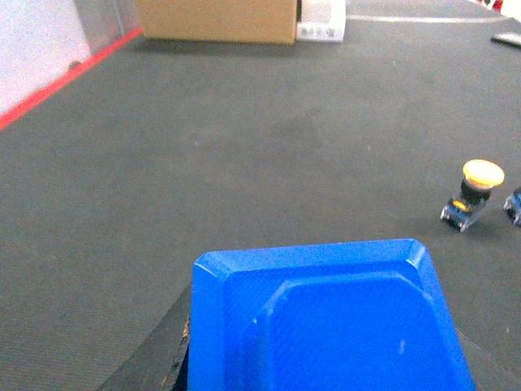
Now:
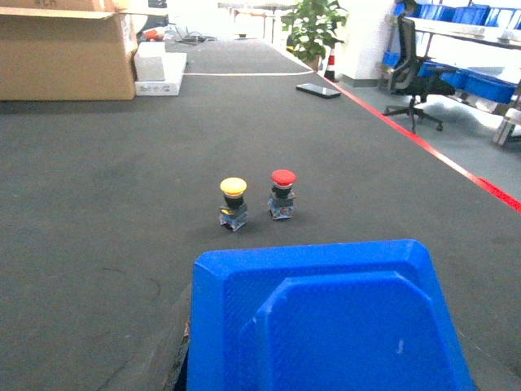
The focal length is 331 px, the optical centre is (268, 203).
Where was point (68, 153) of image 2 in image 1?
[239, 100]
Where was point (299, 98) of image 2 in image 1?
[499, 53]
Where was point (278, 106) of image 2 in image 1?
[472, 62]
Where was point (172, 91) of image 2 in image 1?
[336, 37]
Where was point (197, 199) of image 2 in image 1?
[399, 178]
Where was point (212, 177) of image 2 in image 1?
[409, 150]
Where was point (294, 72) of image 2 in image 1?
[481, 17]
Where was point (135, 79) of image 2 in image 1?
[298, 19]
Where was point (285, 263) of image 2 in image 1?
on the gripper
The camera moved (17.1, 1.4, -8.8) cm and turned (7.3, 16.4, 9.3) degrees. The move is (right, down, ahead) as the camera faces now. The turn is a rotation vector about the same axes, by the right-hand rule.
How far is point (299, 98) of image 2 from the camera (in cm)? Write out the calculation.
In image 1: (499, 53)
Lens distortion: small
Corrected for the turn = (499, 53) rotated by (-7.3, -16.4, -9.3) degrees = (354, 94)
Disparity in x = 354 - 299 = 55 px
Pixels from centre = 354 - 268 = 86 px
Depth = (focal length × move right - pixels from centre × move ahead) / disparity = (331 × 17.1 - 86 × (-8.8)) / 55 = (5660.1 - (-756.8)) / 55 = 6416.9 / 55 = 116.7 cm
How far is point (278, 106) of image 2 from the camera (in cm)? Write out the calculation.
In image 1: (472, 62)
Lens distortion: small
Corrected for the turn = (472, 62) rotated by (-7.3, -16.4, -9.3) degrees = (335, 103)
Disparity in x = 335 - 278 = 57 px
Pixels from centre = 335 - 268 = 67 px
Depth = (focal length × move right - pixels from centre × move ahead) / disparity = (331 × 17.1 - 67 × (-8.8)) / 57 = (5660.1 - (-589.6)) / 57 = 6249.7 / 57 = 109.6 cm
